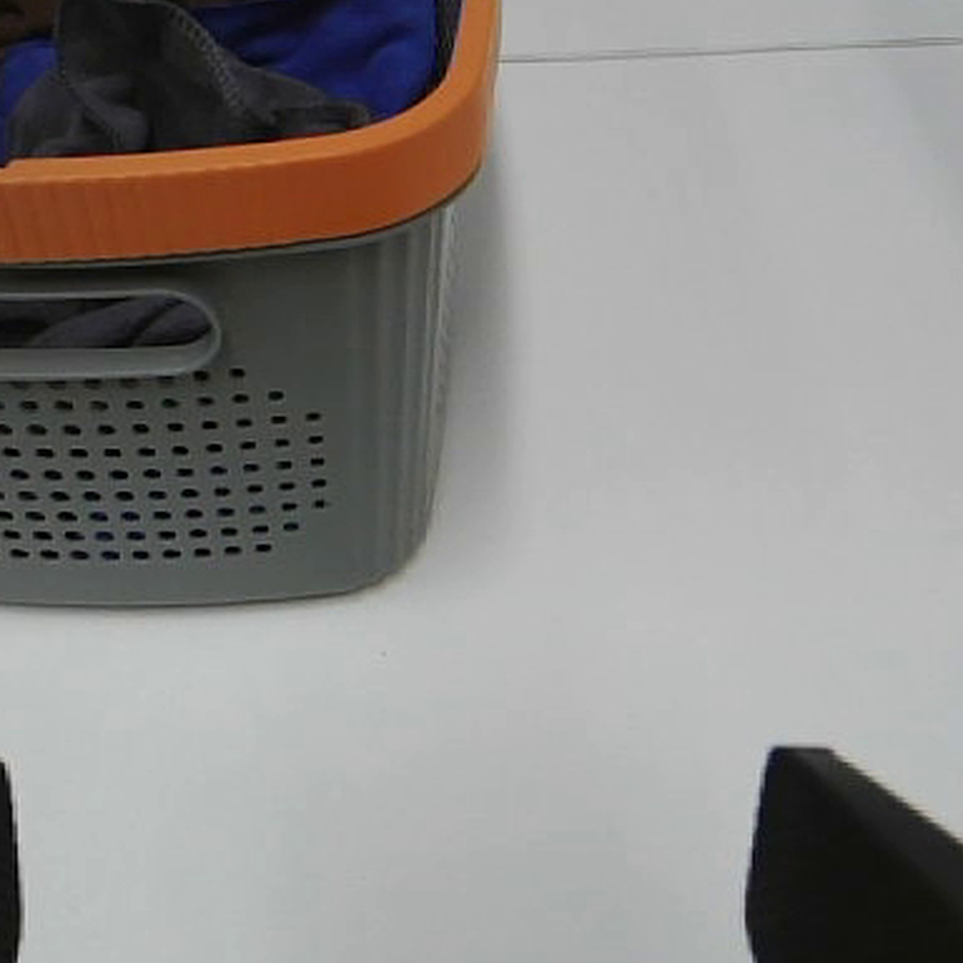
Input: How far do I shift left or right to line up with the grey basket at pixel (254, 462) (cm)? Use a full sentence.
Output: Seen from the wrist camera, the grey basket at pixel (254, 462) is offset from the fingertips by 3.5 cm left.
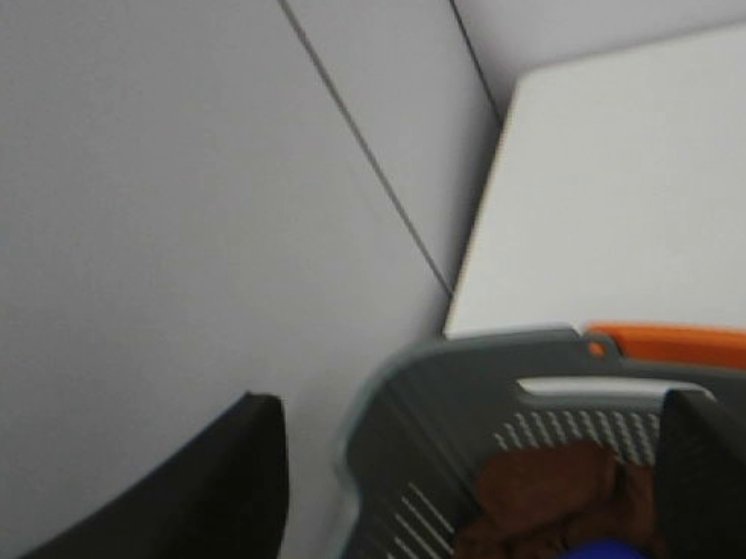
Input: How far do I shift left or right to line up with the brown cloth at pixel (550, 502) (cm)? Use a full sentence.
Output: Seen from the wrist camera, the brown cloth at pixel (550, 502) is offset from the fingertips by 5.4 cm right.
